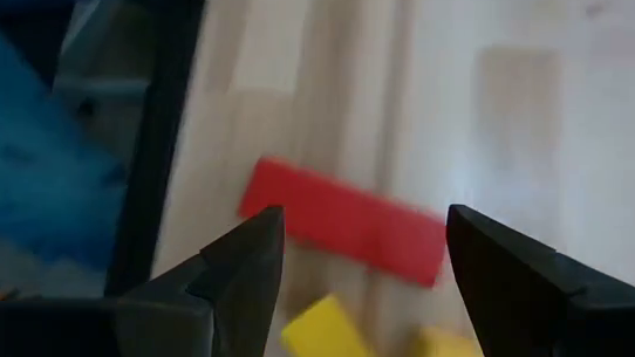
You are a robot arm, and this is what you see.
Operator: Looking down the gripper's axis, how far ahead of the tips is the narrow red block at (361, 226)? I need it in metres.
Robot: 0.04
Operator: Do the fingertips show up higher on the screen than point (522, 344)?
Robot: Yes.
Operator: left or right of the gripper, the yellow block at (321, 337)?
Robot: left
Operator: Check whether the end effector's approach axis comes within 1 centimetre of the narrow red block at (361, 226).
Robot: No.
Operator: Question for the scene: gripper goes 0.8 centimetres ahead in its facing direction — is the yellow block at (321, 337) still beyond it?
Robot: Yes.
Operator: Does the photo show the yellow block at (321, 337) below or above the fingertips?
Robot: Below.
